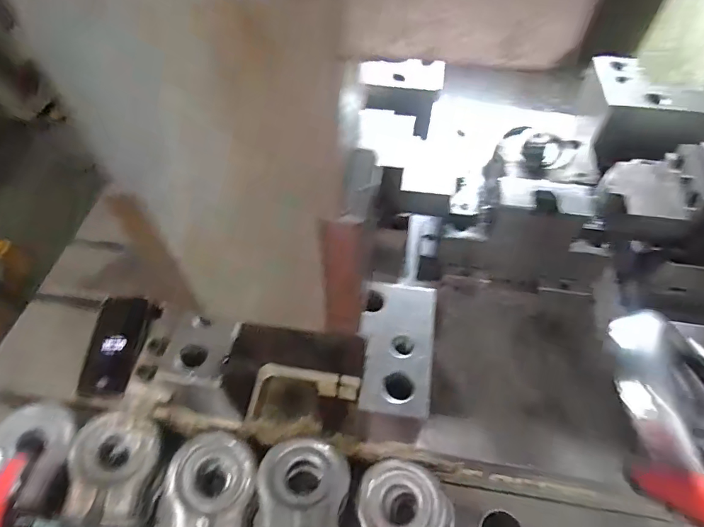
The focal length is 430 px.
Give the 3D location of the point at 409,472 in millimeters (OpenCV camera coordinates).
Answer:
(63, 227, 451)

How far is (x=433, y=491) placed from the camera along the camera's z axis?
443mm

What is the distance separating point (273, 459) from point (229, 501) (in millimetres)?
64

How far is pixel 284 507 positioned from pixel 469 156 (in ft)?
1.606

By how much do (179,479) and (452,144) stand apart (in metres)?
0.544

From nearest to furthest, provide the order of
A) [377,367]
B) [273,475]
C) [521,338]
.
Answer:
[377,367] → [273,475] → [521,338]

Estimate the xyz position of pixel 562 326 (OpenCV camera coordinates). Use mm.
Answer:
(253, 78, 515)

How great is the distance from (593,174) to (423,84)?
0.870 feet

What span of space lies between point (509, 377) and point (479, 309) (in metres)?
0.092

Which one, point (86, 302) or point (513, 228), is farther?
point (86, 302)

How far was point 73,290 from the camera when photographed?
64.8cm

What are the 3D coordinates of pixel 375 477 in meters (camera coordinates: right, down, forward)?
(0.027, 0.239, 0.465)

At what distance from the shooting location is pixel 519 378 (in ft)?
1.572

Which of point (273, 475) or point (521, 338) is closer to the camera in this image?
point (273, 475)

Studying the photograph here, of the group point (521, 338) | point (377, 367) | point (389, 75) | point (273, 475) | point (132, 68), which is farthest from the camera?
point (389, 75)

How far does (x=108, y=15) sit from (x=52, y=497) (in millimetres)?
579

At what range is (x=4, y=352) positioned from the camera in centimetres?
61.5

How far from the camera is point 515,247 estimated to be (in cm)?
53.1

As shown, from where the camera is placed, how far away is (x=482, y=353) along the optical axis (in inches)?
19.81

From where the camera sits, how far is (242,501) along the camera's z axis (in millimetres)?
451

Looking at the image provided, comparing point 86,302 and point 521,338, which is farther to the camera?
point 86,302

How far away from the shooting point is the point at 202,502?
1.449 ft

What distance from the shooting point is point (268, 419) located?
1.750 ft
